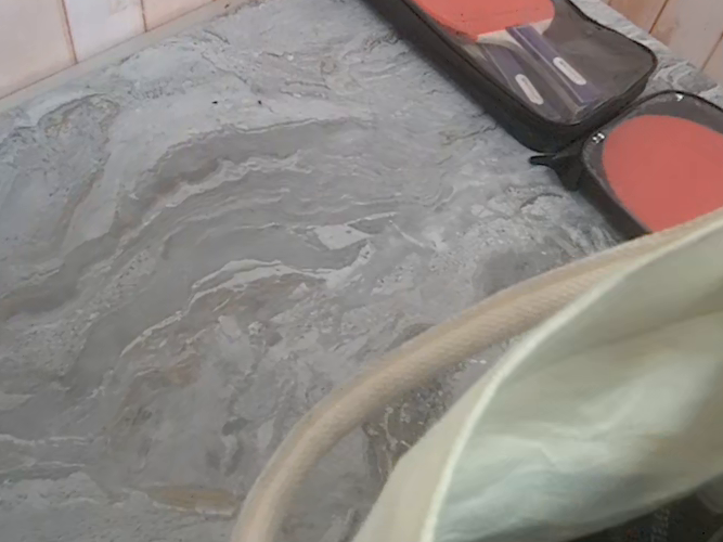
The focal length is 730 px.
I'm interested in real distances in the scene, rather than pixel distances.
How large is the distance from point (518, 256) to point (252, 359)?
0.641 feet

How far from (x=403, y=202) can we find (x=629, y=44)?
27.7cm

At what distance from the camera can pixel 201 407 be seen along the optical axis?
41.2cm

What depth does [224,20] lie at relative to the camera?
0.578 meters

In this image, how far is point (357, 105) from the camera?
554 mm

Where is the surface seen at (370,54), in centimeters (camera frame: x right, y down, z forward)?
(0.9, -16.7, 58.7)

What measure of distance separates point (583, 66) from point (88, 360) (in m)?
0.429

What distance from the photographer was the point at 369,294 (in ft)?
1.527

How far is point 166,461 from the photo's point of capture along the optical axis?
0.394 m

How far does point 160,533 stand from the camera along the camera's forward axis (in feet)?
1.235

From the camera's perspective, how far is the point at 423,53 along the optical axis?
0.597 metres

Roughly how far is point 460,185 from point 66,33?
0.990 feet

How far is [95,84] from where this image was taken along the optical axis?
519mm

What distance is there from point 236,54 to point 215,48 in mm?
17

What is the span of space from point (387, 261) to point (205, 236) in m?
0.117

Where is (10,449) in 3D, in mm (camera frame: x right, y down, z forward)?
(-173, 82, 387)

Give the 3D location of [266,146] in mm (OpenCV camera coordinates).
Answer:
(-65, -83, 515)

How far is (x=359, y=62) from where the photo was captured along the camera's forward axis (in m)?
0.581
